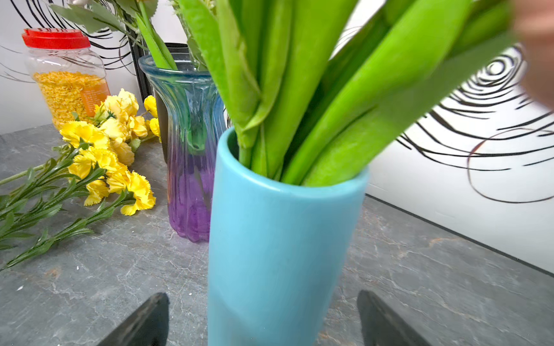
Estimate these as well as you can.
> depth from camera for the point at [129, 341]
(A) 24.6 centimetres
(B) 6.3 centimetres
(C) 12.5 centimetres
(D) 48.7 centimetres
B
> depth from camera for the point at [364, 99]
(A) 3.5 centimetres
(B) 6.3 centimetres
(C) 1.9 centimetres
B
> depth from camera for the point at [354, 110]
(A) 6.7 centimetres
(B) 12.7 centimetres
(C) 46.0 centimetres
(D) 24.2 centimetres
A
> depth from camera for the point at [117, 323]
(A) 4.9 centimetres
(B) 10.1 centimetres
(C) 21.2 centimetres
C
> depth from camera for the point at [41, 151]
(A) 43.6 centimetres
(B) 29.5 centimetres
A
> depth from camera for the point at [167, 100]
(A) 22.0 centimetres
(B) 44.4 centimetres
A
